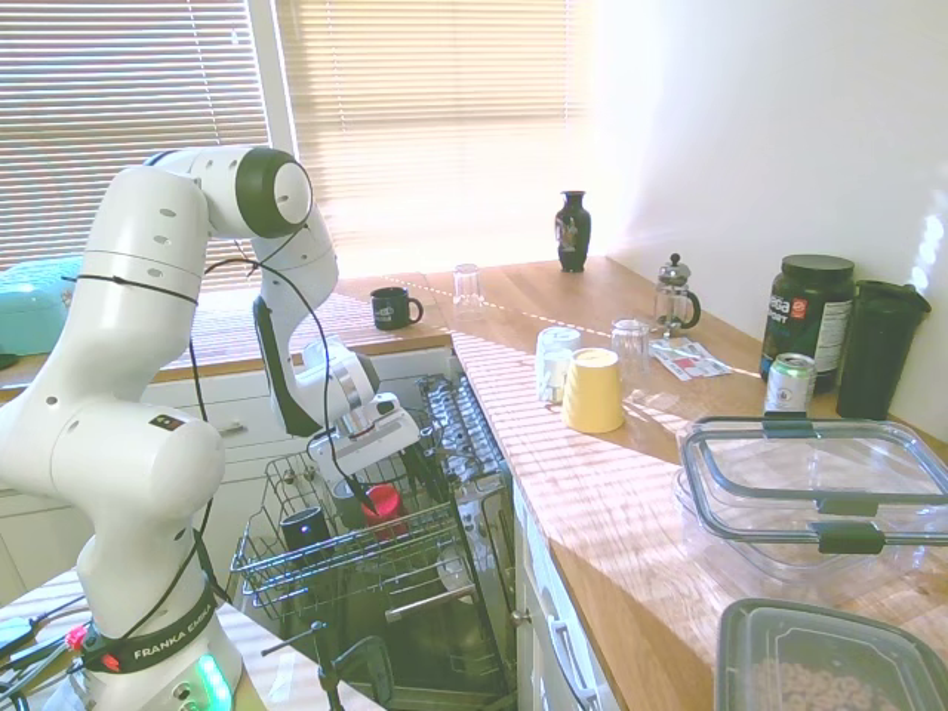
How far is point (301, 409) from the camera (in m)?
0.925
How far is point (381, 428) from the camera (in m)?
1.101
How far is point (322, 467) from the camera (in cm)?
107.4
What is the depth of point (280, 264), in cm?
79.3
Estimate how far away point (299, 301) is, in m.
0.833
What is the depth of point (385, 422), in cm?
109.9
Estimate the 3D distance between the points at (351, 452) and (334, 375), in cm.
20.1
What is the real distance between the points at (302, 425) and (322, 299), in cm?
21.7
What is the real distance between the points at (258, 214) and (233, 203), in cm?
3.0
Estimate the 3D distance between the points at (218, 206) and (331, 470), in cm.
57.5
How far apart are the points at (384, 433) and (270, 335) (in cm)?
33.4
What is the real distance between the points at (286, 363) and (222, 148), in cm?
33.7
